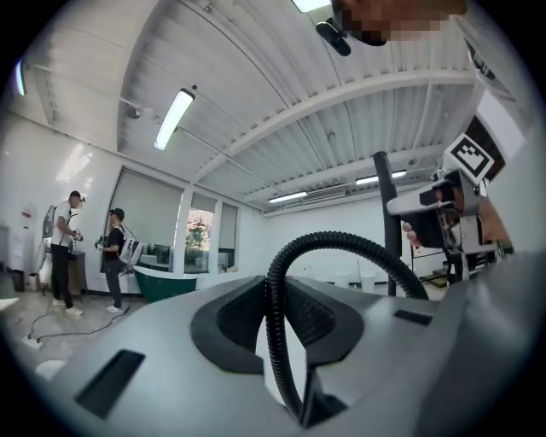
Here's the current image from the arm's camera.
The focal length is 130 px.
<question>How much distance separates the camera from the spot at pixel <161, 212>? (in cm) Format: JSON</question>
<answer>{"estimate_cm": 240}</answer>
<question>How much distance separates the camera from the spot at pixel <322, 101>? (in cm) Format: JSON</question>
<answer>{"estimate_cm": 112}</answer>
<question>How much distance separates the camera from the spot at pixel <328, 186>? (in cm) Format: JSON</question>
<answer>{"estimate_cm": 344}</answer>
